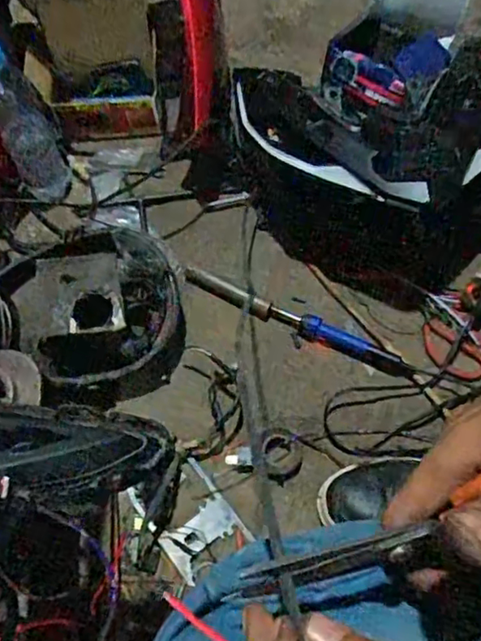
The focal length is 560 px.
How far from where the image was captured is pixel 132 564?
61.7 cm

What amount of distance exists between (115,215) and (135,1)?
0.319m

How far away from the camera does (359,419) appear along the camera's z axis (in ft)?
2.285

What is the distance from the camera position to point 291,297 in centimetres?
76.2

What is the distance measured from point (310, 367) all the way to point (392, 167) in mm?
288

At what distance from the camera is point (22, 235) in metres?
0.843

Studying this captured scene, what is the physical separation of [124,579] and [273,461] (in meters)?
0.212

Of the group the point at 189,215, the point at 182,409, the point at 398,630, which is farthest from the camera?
the point at 189,215

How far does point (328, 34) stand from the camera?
46.17 inches

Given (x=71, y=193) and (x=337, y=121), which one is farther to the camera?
(x=71, y=193)

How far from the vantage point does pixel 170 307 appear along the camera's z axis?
703 mm

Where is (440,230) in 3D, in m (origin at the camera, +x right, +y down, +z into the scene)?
(0.274, -0.124, 0.792)

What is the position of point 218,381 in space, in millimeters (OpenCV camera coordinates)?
(-28, 78, 712)

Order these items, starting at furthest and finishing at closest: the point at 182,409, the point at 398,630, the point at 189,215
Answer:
the point at 189,215 > the point at 182,409 > the point at 398,630

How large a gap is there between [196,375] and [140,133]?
434 millimetres

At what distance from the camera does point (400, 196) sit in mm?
621

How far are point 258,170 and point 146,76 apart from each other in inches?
10.80

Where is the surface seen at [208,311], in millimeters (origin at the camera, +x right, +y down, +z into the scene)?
(-43, -11, 764)

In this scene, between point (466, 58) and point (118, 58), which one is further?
point (118, 58)

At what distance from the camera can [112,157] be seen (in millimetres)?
891

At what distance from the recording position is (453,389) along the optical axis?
0.691m

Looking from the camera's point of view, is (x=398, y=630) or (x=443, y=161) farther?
(x=443, y=161)

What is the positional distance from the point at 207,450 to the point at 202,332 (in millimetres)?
160
